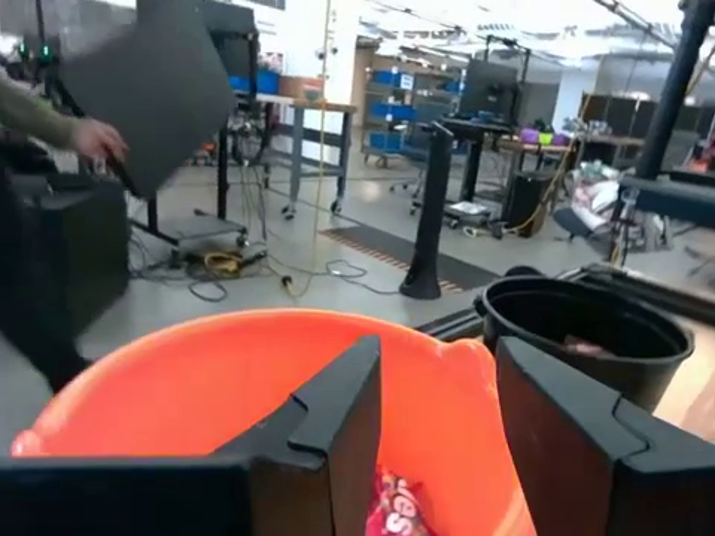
Input: So how far away from us is the red candy at pixel (401,514) in this picture? Give it in meters. Reply in plain English.
Output: Roughly 0.21 meters.
Input: So how far away from us is the orange bucket at pixel (215,372) in this picture? Give it in meters. Reply in plain English.
Output: Roughly 0.23 meters.
Input: So how far away from us is the spot at (587,149) in this picture? Give it in meters. Reply in plain English.
Output: Roughly 4.95 meters.
Input: So how far away from us is the spot at (242,130) in this picture? Give it in meters. Reply in plain English.
Output: Roughly 3.69 meters.
